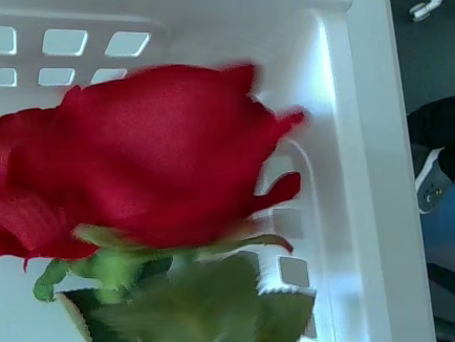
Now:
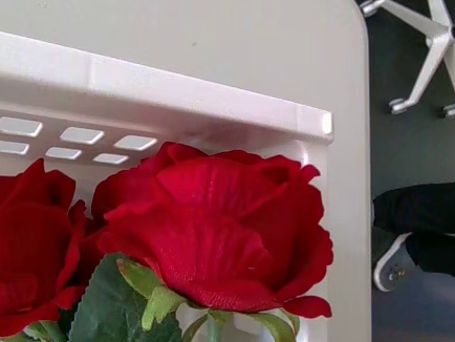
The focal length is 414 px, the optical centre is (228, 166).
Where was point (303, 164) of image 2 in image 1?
[320, 35]
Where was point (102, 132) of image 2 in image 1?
[85, 33]
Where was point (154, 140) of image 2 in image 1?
[147, 36]
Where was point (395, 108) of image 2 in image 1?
[417, 15]
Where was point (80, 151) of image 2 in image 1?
[72, 70]
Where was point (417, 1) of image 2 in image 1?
out of view
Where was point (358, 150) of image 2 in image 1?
[382, 42]
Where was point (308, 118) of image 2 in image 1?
out of view
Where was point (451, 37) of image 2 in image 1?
out of view
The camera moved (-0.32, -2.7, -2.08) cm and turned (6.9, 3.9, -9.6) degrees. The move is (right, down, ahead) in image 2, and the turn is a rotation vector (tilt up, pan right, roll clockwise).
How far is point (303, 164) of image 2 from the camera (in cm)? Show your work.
Match in image 1: (320, 35)
Lens distortion: small
Corrected for the turn = (320, 35) rotated by (-6.9, -3.9, 9.6) degrees = (304, 103)
Shift in y = 103 − 164 = -61 px
Pixels from centre = 103 − 166 = -63 px
Depth = (focal length × move down − pixels from centre × move ahead) ÷ shift = (414 × (-2.7) − (-63) × (-2.08)) ÷ (-61) = (-1117.8 − 131.04) ÷ (-61) = -1248.84 ÷ (-61) = 20.5 cm
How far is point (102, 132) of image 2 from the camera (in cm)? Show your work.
Match in image 1: (85, 33)
Lens distortion: small
Corrected for the turn = (85, 33) rotated by (-6.9, -3.9, 9.6) degrees = (78, 60)
Shift in y = 60 − 132 = -72 px
Pixels from centre = 60 − 166 = -106 px
Depth = (focal length × move down − pixels from centre × move ahead) ÷ shift = (414 × (-2.7) − (-106) × (-2.08)) ÷ (-72) = (-1117.8 − 220.48) ÷ (-72) = -1338.28 ÷ (-72) = 18.6 cm
